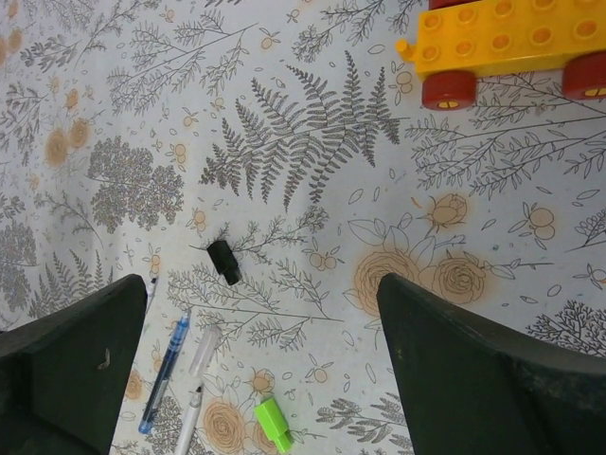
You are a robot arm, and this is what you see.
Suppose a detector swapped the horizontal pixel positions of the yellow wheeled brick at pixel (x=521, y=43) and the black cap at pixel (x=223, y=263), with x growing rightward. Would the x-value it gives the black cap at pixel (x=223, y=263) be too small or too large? Too large
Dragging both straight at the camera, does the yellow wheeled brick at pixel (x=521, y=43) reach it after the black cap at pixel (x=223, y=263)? No
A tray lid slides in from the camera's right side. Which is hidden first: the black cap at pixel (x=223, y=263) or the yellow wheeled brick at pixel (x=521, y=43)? The yellow wheeled brick
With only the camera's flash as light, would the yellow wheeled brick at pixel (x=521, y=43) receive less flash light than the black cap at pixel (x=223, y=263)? No
